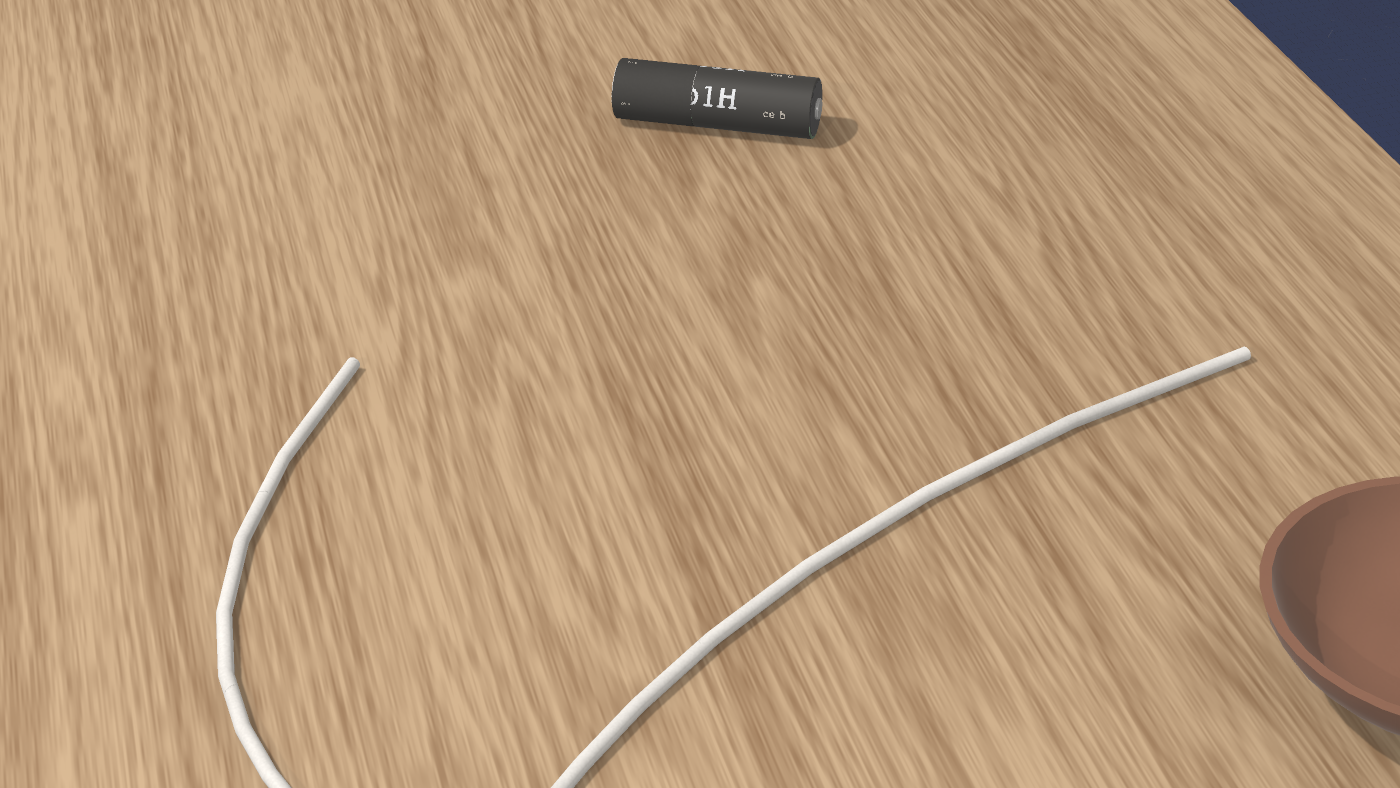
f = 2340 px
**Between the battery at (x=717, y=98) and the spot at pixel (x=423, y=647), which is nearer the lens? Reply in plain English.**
Going with the spot at pixel (x=423, y=647).

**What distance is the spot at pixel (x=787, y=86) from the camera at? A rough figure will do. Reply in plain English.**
Roughly 79 centimetres.

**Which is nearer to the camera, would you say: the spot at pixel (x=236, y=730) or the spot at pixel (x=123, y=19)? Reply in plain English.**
Going with the spot at pixel (x=236, y=730).

